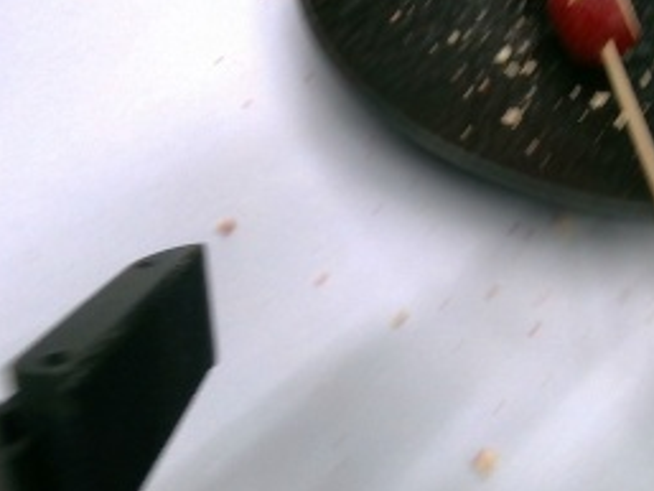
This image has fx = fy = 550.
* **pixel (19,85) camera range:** 19.4cm
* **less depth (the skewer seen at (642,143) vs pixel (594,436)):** Pixel (594,436)
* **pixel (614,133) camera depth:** 15.9cm
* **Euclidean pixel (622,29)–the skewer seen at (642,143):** 4.1cm
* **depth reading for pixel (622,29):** 16.5cm
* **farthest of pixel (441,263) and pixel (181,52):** Pixel (181,52)
